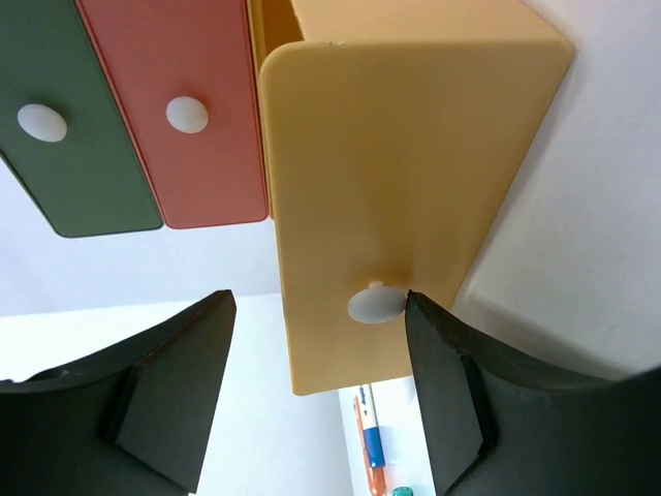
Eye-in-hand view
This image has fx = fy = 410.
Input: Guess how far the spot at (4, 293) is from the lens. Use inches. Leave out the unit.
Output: 31
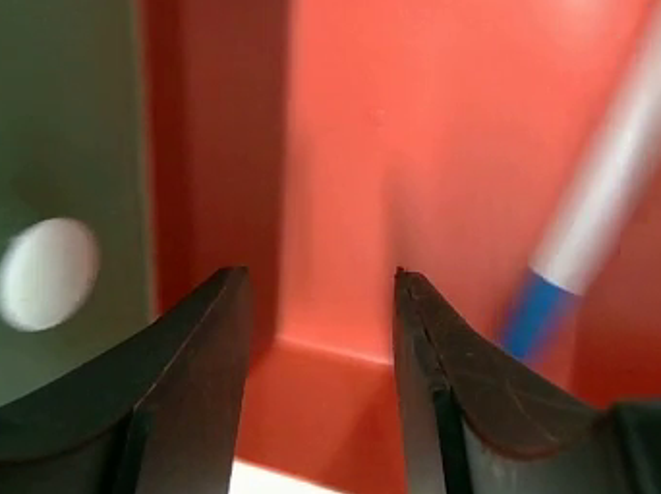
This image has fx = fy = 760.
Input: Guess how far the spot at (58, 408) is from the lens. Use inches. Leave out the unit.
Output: 3
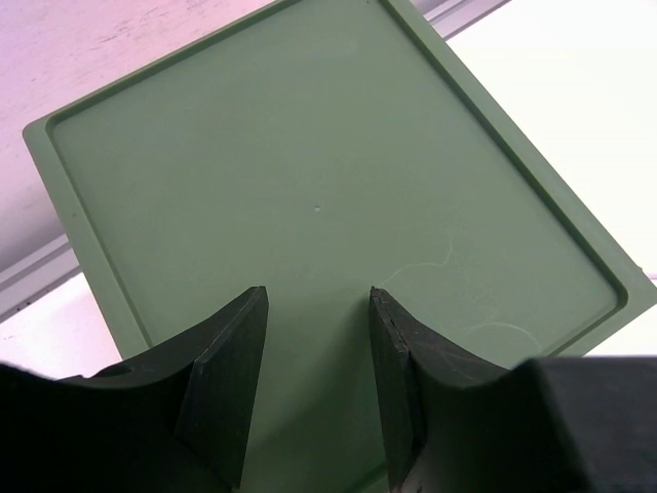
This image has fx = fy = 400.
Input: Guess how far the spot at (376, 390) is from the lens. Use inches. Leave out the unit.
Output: 6
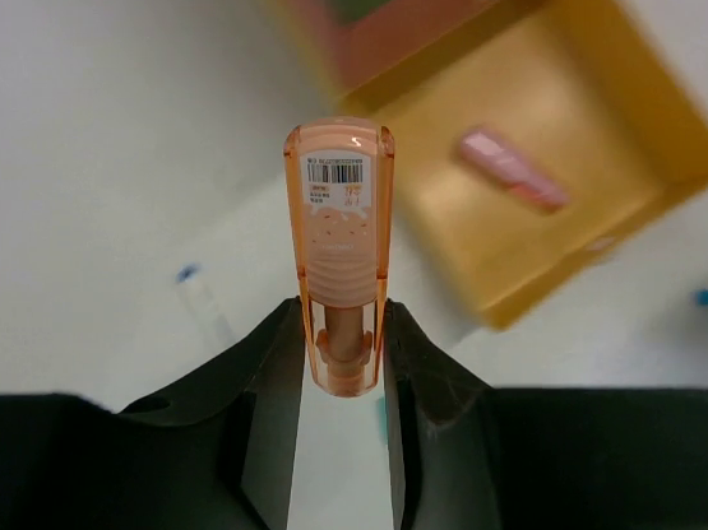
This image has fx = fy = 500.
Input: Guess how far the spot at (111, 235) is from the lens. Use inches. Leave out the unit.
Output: 14
